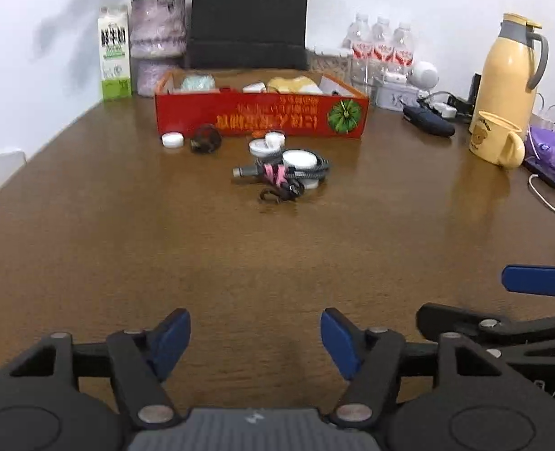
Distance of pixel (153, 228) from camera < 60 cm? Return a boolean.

true

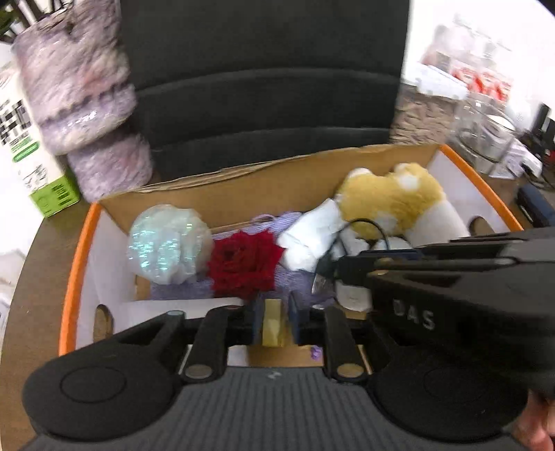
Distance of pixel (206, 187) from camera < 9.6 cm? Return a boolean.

false

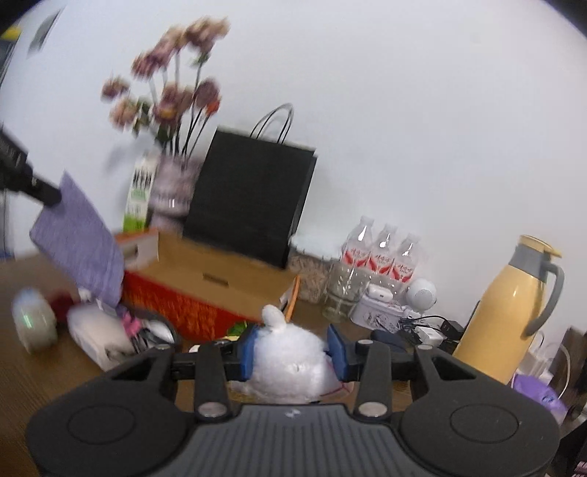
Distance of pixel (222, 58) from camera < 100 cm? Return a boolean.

true

